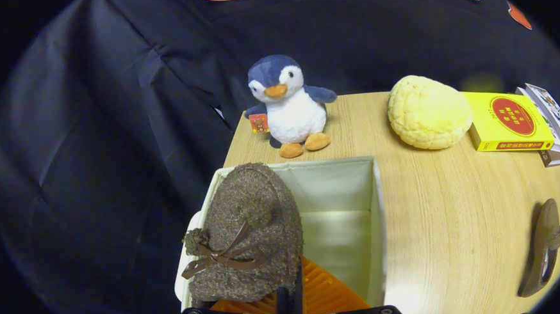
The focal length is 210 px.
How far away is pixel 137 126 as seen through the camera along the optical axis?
1.885 ft

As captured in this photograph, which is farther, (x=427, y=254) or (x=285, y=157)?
(x=285, y=157)

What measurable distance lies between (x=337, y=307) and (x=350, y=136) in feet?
1.342

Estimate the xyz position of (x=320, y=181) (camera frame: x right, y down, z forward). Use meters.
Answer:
(0.047, 0.032, 0.236)

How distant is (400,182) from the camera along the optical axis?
33.0 centimetres

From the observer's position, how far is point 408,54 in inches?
16.31

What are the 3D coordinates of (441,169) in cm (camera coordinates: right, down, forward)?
(30.1, 1.9, 31.1)

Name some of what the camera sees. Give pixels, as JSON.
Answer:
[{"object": "open storage box", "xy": [378, 224]}, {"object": "brown shoe", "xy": [247, 236]}]

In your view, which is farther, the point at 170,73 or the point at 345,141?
the point at 170,73

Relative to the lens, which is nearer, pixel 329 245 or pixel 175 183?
pixel 329 245

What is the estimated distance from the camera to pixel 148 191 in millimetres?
571

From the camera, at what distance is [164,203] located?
2.003ft

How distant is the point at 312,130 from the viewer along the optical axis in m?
0.410

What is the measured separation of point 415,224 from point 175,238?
0.686m

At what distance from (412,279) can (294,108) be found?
0.393m

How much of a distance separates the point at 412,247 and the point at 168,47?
0.891 meters

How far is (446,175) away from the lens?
29.8 centimetres

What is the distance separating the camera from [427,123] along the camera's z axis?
10.97 inches
